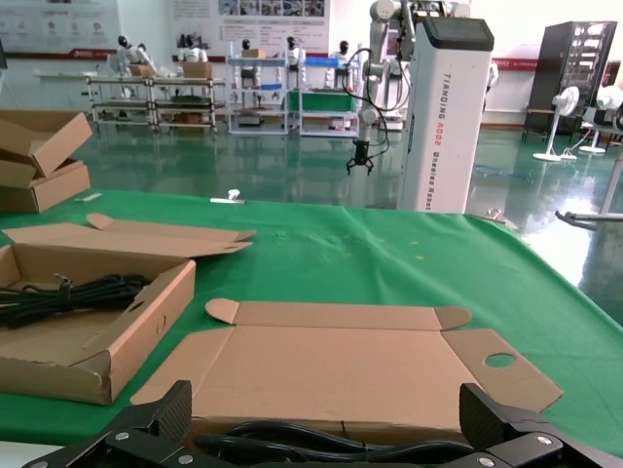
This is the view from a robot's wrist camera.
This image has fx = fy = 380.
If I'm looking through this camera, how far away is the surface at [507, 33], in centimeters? approx. 444.2cm
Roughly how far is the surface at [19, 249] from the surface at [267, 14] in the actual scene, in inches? approx. 184.5in
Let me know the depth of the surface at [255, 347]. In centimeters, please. approx. 35.9cm
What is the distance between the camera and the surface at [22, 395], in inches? approx. 12.2in
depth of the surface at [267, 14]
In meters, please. approx. 4.375m
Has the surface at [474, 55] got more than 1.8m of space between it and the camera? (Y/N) N
